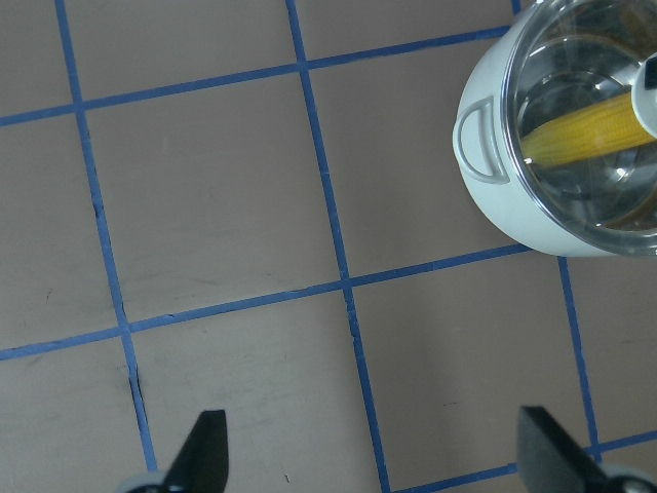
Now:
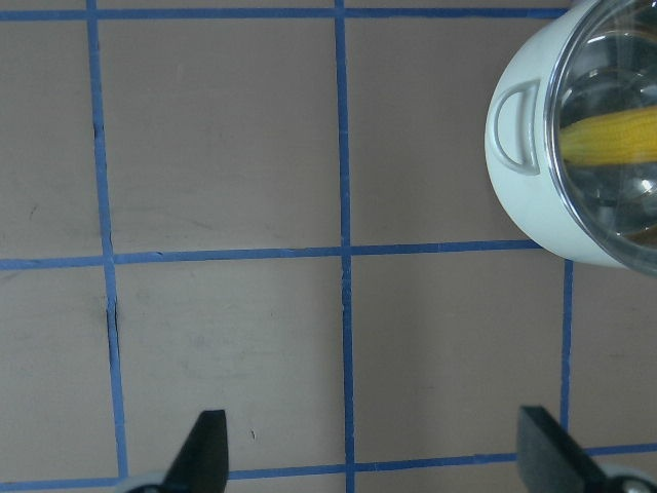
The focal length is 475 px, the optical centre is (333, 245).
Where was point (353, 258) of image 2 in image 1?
[354, 289]
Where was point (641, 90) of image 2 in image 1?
[594, 87]
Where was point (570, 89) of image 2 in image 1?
[527, 99]
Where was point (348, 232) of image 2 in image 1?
[345, 265]
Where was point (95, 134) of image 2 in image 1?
[96, 214]
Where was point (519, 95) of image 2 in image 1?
[477, 112]
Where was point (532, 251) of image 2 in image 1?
[524, 254]
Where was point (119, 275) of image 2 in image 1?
[136, 343]
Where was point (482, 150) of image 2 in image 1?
[458, 167]
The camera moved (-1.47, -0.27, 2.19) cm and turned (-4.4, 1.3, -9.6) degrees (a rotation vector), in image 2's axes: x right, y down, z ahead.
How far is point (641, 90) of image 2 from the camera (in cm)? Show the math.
In image 1: (594, 87)
Lens distortion: small
Without the rotation = (594, 87) rotated by (4.4, -1.3, 9.6) degrees = (612, 94)
Disparity in x = 612 - 641 = -29 px
Pixels from centre = 612 - 333 = 279 px
Depth = (focal length * move right - pixels from centre * move ahead) / disparity = (475 * (-1.47) - 279 * 2.19) / (-29) = (-698.25 - 611.01) / (-29) = -1309.26 / (-29) = 45.1 cm
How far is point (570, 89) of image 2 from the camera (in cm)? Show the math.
In image 1: (527, 99)
Lens distortion: small
Without the rotation = (527, 99) rotated by (4.4, -1.3, 9.6) degrees = (544, 94)
Disparity in x = 544 - 570 = -26 px
Pixels from centre = 544 - 333 = 211 px
Depth = (focal length * move right - pixels from centre * move ahead) / disparity = (475 * (-1.47) - 211 * 2.19) / (-26) = (-698.25 - 462.09) / (-26) = -1160.34 / (-26) = 44.6 cm
